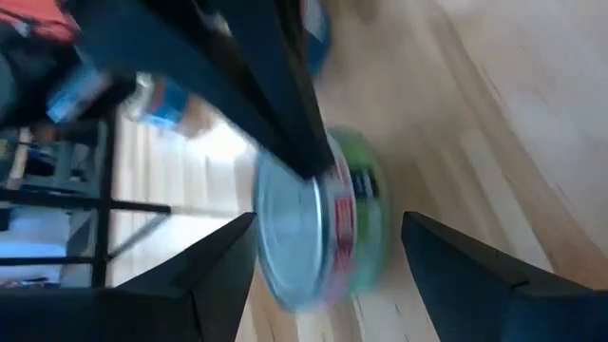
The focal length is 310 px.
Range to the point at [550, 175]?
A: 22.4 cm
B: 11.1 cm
B
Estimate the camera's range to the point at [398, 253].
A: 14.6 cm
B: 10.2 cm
A
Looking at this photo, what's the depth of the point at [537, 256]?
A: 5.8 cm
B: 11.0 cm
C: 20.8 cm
B
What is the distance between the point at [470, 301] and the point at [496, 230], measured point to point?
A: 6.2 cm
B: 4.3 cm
A
